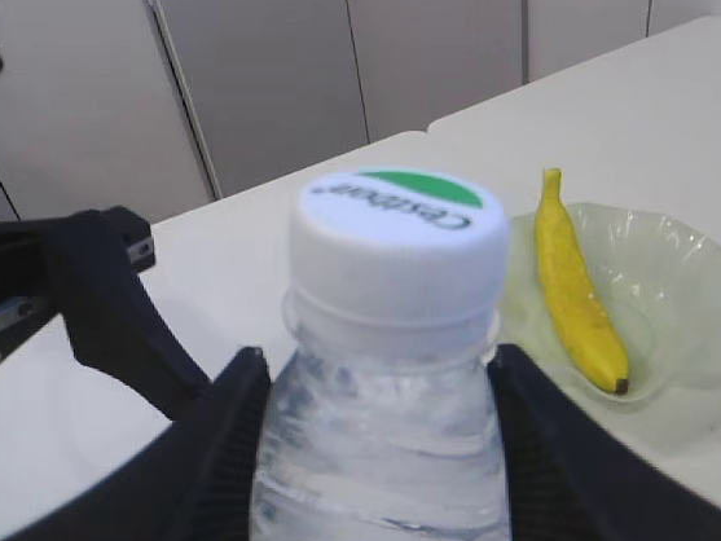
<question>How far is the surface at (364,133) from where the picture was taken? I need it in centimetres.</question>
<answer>168.9 centimetres</answer>
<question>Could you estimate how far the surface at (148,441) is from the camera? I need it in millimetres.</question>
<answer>519 millimetres</answer>
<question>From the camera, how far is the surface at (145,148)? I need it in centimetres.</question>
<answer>139.9 centimetres</answer>
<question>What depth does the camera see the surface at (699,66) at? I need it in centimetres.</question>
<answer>90.4 centimetres</answer>
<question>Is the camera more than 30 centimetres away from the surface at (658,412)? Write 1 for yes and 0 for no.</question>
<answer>1</answer>
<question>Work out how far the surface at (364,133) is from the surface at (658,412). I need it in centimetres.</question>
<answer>132.8 centimetres</answer>
